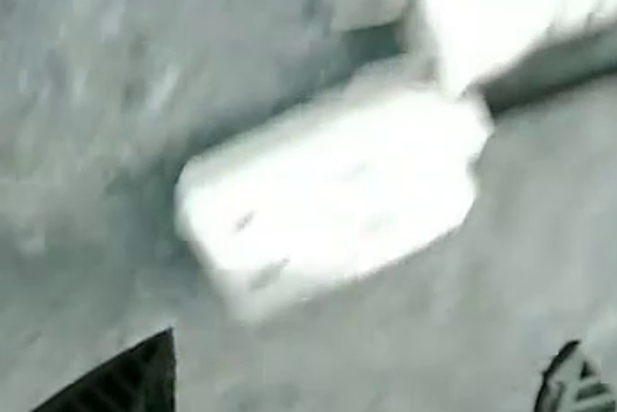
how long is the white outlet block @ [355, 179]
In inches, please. 2.4 in
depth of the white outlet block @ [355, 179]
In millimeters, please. 148 mm
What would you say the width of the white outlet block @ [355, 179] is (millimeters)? 35 mm
